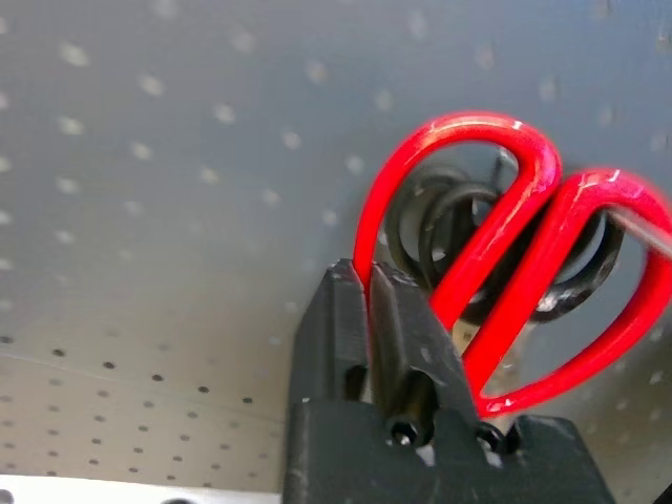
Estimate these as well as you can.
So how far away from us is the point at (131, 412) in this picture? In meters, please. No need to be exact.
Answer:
The range from the camera to the point at (131, 412) is 0.22 meters.
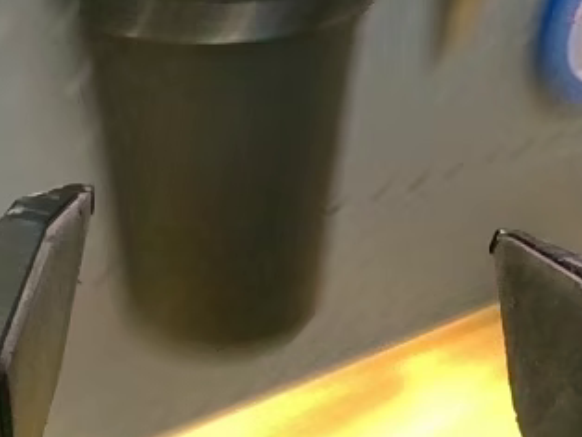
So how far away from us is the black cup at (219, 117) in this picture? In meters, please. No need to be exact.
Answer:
The range from the camera to the black cup at (219, 117) is 0.16 meters.
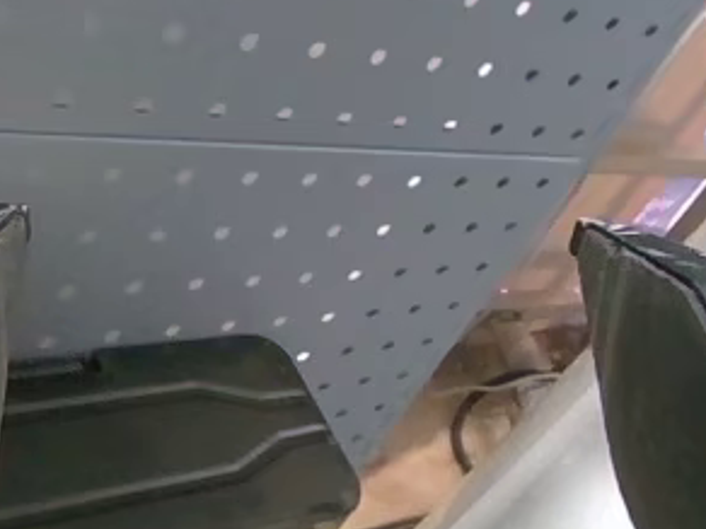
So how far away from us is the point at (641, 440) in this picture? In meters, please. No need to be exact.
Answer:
The range from the camera to the point at (641, 440) is 0.11 meters.
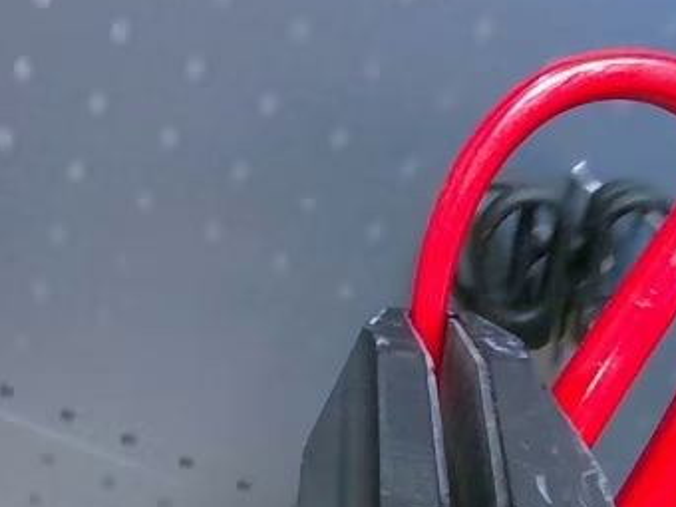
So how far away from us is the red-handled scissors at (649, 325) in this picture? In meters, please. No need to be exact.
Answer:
The range from the camera to the red-handled scissors at (649, 325) is 0.11 meters.
